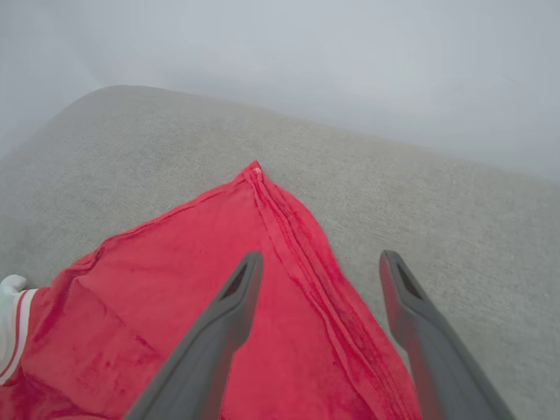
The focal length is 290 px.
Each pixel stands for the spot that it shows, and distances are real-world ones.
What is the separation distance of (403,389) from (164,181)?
335mm

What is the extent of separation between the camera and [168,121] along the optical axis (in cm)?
46.1

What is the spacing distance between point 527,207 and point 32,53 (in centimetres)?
113.6

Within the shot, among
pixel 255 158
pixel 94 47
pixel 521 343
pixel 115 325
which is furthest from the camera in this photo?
pixel 94 47

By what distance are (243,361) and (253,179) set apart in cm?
18.8

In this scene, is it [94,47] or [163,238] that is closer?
[163,238]

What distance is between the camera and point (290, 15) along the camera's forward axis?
0.446 m

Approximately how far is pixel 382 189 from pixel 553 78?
0.283 metres

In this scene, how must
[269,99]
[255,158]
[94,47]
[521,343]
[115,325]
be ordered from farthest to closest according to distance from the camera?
[94,47]
[269,99]
[255,158]
[115,325]
[521,343]

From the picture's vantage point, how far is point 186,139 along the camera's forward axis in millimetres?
422

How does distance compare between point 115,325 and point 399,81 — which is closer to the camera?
point 115,325

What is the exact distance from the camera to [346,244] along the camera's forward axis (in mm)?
273

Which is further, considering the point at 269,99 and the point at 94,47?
the point at 94,47

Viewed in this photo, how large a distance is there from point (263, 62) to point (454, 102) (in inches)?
13.47

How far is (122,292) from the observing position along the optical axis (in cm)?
29.4

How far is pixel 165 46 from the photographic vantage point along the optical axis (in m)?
0.637

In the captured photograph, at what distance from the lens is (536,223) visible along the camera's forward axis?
0.837 feet

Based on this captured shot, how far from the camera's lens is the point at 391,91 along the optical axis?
45.5 cm

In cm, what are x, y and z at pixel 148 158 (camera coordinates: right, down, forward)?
(-17.5, -6.9, 40.9)

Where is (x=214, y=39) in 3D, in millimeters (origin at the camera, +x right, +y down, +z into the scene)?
(-123, -323, 557)

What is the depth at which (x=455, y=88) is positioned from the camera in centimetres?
39.9

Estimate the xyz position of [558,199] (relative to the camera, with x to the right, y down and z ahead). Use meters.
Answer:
(0.295, -0.011, 0.268)

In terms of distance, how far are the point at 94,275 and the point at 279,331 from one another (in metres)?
0.203
